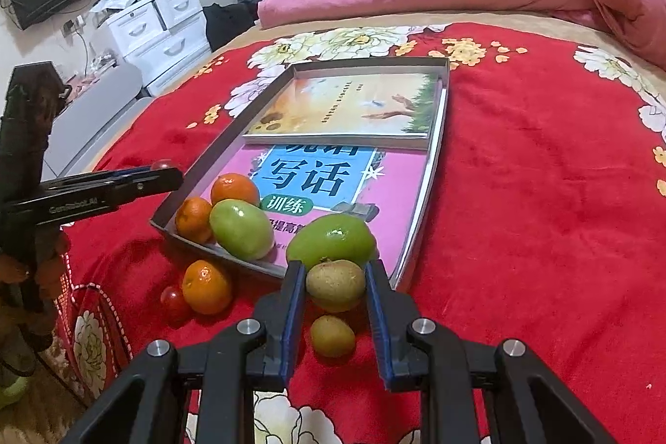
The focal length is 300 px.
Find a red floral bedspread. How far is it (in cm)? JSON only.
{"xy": [579, 229], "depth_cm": 16.1}
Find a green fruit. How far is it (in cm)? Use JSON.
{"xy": [241, 227], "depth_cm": 19.5}
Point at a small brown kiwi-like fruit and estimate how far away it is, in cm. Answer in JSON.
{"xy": [331, 333], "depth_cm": 15.4}
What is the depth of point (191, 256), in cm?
23.5
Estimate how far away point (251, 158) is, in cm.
31.4
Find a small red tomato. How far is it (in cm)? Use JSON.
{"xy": [178, 311], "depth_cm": 19.5}
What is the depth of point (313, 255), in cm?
16.3
